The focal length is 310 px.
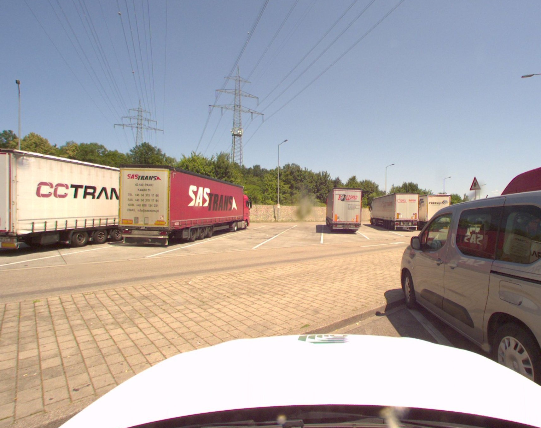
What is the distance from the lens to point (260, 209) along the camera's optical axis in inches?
1886

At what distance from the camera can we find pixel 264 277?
728cm

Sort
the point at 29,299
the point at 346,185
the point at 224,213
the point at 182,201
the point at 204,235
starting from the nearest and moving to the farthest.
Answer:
the point at 29,299 < the point at 182,201 < the point at 204,235 < the point at 224,213 < the point at 346,185

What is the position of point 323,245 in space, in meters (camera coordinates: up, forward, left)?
(-1.76, 17.17, -3.13)

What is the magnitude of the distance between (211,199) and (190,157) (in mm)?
27824

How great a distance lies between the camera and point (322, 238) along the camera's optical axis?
21.9 m

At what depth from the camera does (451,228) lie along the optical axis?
11.2 ft

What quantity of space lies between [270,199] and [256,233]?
25.6 metres

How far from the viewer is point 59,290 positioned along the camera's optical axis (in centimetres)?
723

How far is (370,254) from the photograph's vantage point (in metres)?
11.0

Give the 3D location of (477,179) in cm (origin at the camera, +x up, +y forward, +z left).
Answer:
(190, 1523, -1136)

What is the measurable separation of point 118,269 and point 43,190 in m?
6.80

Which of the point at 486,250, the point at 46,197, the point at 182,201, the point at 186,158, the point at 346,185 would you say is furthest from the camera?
the point at 346,185

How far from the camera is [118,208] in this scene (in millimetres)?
18794

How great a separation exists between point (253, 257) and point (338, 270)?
15.5 ft

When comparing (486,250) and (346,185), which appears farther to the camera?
(346,185)

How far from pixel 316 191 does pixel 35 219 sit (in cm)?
4876

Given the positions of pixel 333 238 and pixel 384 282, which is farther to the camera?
pixel 333 238

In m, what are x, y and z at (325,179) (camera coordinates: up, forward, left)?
(6.78, 60.60, -11.33)

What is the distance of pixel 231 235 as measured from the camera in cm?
2407

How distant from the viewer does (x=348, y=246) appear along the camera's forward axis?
15.6m

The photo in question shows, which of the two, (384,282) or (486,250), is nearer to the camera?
(486,250)

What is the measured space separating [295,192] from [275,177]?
4.55 meters
